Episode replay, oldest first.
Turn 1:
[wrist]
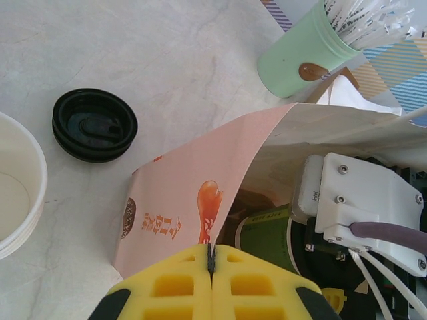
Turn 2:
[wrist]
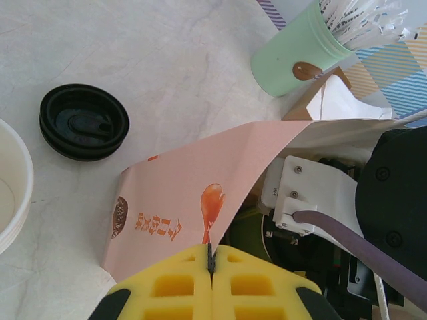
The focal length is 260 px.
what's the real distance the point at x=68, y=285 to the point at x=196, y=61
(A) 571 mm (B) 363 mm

B

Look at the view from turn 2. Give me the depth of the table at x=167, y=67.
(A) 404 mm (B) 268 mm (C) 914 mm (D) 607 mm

A

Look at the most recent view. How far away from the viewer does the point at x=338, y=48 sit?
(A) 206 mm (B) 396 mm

B

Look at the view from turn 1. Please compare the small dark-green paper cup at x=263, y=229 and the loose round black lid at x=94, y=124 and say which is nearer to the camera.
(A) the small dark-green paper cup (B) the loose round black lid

A

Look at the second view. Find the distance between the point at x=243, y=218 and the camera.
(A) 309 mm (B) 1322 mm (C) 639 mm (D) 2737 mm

A

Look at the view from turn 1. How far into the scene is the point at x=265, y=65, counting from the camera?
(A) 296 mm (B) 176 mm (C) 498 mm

C

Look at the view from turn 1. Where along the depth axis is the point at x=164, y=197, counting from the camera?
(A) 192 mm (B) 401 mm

A

